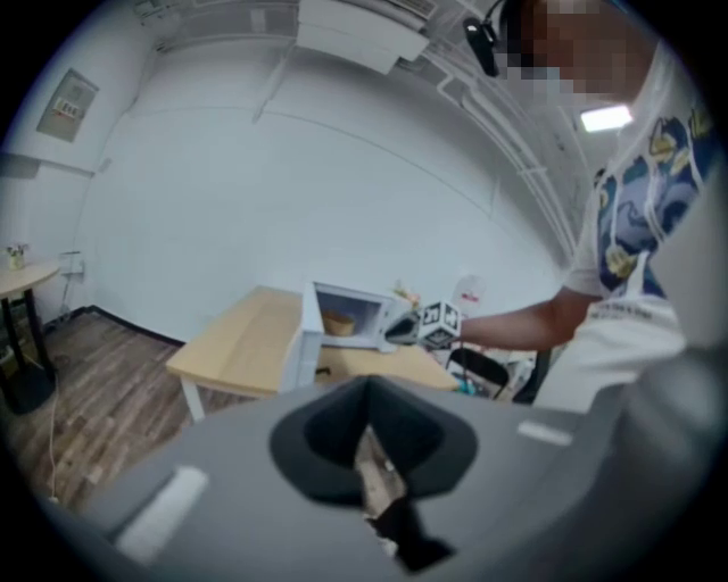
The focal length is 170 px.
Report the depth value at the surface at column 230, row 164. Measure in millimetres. 912 mm.
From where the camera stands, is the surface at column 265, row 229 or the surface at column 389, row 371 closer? The surface at column 389, row 371.
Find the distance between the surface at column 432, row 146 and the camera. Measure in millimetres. 1382 mm.
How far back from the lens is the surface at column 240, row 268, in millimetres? 1124 mm.
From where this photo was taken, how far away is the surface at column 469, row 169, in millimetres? 1580 mm.
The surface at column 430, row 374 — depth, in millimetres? 646 mm.
